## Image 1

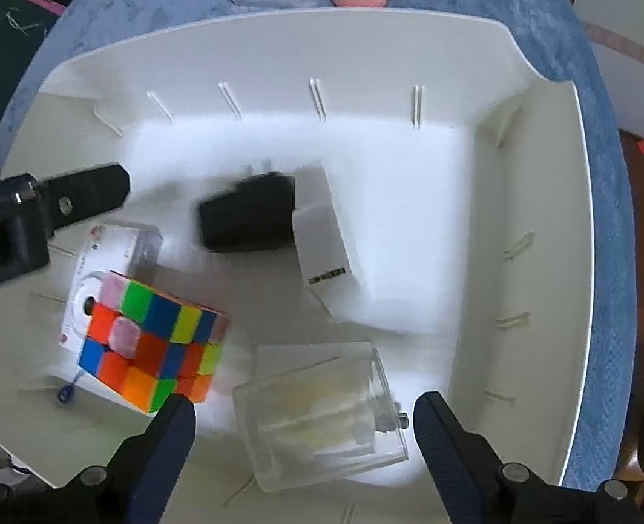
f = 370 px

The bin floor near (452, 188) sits 20.1 centimetres from the camera.
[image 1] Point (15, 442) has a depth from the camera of 13.2 centimetres.
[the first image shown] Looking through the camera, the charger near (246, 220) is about 19.1 centimetres away.
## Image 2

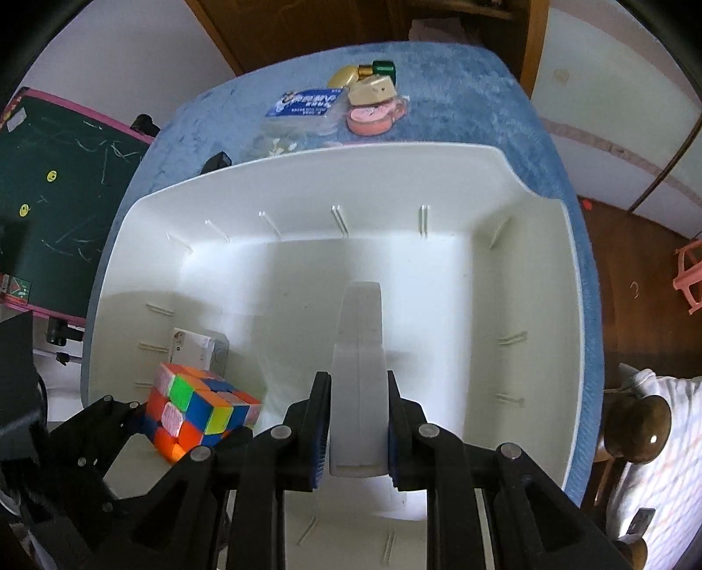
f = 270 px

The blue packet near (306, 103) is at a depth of 21.7 centimetres.
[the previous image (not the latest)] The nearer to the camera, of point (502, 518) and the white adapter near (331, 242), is point (502, 518).
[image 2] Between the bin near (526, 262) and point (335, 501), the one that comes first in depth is the bin near (526, 262).
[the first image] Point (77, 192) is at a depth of 10.6 centimetres.
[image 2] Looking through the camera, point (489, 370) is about 15.9 centimetres away.
